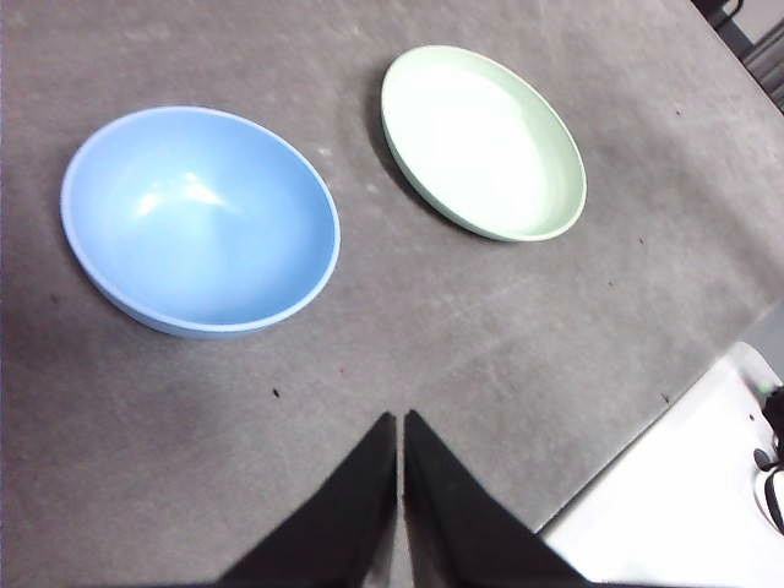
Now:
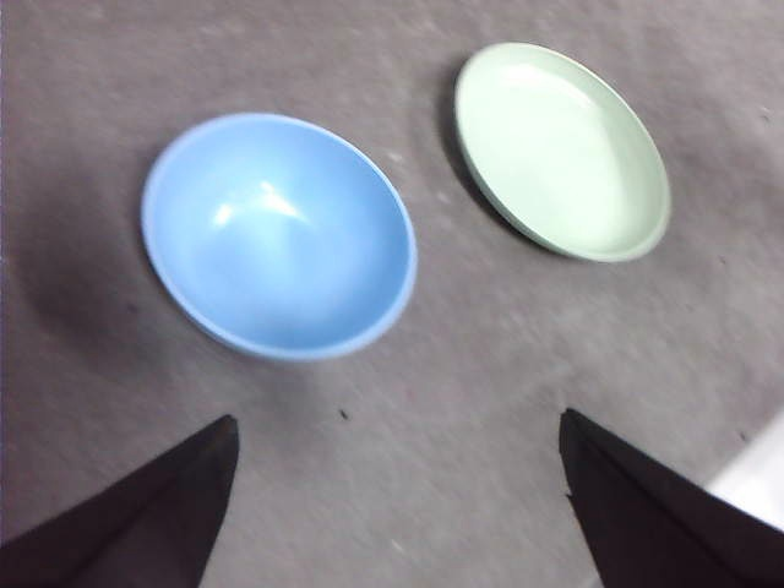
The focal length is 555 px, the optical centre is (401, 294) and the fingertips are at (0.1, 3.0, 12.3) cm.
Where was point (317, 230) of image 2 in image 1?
[242, 217]
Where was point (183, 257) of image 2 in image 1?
[104, 245]
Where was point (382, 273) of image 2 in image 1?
[308, 254]
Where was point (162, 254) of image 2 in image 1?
[82, 242]
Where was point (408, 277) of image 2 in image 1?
[334, 257]
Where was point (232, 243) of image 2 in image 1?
[154, 231]
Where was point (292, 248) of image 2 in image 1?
[216, 234]
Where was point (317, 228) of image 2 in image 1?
[242, 215]
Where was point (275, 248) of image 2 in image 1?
[198, 234]
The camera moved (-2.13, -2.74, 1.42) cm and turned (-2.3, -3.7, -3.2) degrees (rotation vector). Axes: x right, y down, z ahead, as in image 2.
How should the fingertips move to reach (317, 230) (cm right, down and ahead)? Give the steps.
Same point in image 1: (242, 217)
Lens distortion: small
Corrected for the turn = (242, 217) rotated by (2.3, 3.7, 3.2) degrees = (284, 188)
Disparity in y = 188 - 230 = -42 px
Pixels from centre = 188 - 294 = -106 px
Depth = (focal length * move down - pixels from centre * move ahead) / disparity = (555 * (-2.74) - (-106) * 1.42) / (-42) = (-1520.7 - (-150.52)) / (-42) = -1370.18 / (-42) = 32.6 cm
Right of the camera = (x - centre x) * depth / focal length = (317 - 401) * 32.6 / 555 = -4.9 cm
Down from the camera = (y - centre y) * depth / focal length = (230 - 294) * 32.6 / 555 = -3.8 cm
Offset = (right, down, depth) - fingertips = (-4.9, -3.8, 32.6) - (0.1, 3.0, 12.3) = (-5.0, -6.8, 20.3) cm
If I closed now, would that point be between the fingertips? no
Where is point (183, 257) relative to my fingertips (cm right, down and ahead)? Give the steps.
Same point in image 1: (104, 245)
Lens distortion: small
Corrected for the turn = (104, 245) rotated by (2.3, 3.7, 3.2) degrees = (151, 209)
Disparity in y = 209 - 257 = -48 px
Pixels from centre = 209 - 294 = -85 px
Depth = (focal length * move down - pixels from centre * move ahead) / disparity = (555 * (-2.74) - (-85) * 1.42) / (-48) = (-1520.7 - (-120.7)) / (-48) = -1400 / (-48) = 29.2 cm
Right of the camera = (x - centre x) * depth / focal length = (183 - 401) * 29.2 / 555 = -11.5 cm
Down from the camera = (y - centre y) * depth / focal length = (257 - 294) * 29.2 / 555 = -1.9 cm
Offset = (right, down, depth) - fingertips = (-11.5, -1.9, 29.2) - (0.1, 3.0, 12.3) = (-11.6, -4.9, 16.9) cm
If I closed now, would that point be between the fingertips? no
